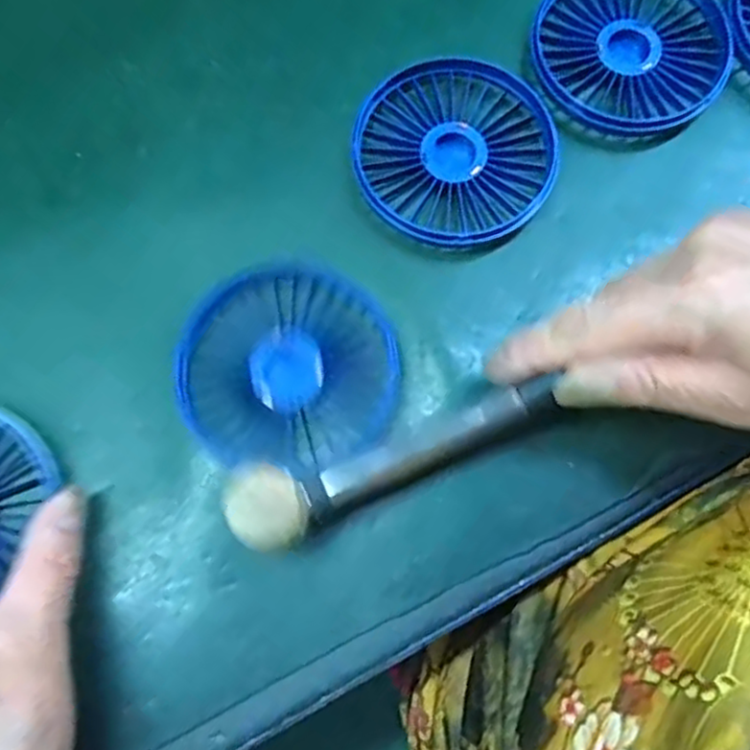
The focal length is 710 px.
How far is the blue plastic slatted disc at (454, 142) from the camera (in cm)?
31.5
